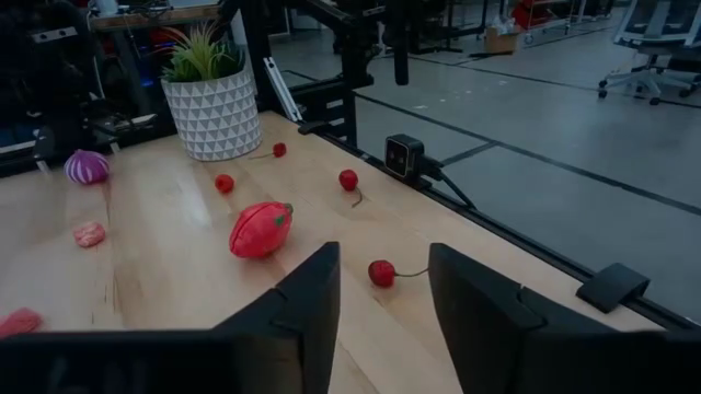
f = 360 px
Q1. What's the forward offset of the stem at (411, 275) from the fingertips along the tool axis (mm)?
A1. 186 millimeters

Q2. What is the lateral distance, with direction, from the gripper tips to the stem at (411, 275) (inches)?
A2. 1.7 inches to the right

